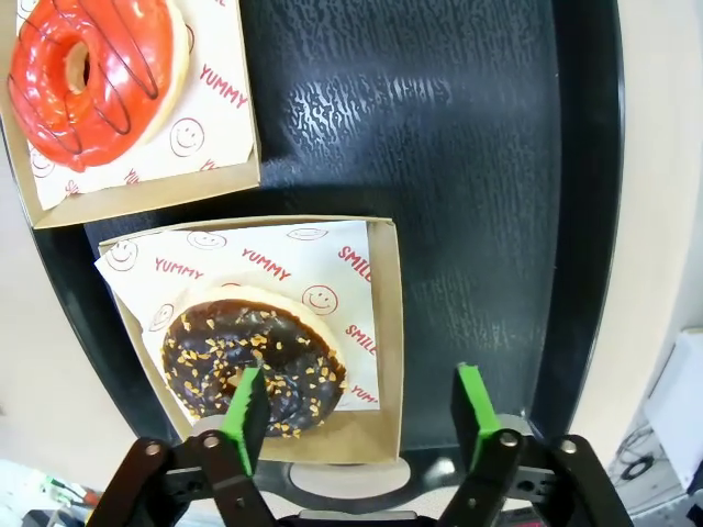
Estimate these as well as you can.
Question: Tell me the depth offset from the spot at pixel <185, 268> to the spot at pixel <99, 434>. Report lengths in inches. Just the number.
Answer: 5.2

Question: Could you estimate how far the red-glazed donut @ <93, 78> is from the camera in inches? Just the number.
Answer: 4.6

Question: Camera distance of the black plastic tray @ <461, 144> in inches? Just the number.
Answer: 6.3

Question: Tell me how far into the scene the spot at pixel <62, 288> sits, measured from the camera. Report lengths in inches. Just the number.
Answer: 7.2

Question: How far away does the spot at pixel <158, 244> sit from the point where this was shot in inches? Just the number.
Answer: 6.2

Question: Which is nearest the camera out of the spot at pixel <392, 484> and the spot at pixel <272, 205>?
Answer: spot at pixel <272, 205>

Question: Measure how far the black plastic tray @ <461, 144> and the red-glazed donut @ <93, 78> are from each other. Report lengths in inches. Just the number.
Answer: 6.1

Question: How much distance separates the camera from the spot at pixel <130, 177> in inches? Just the number.
Answer: 6.3

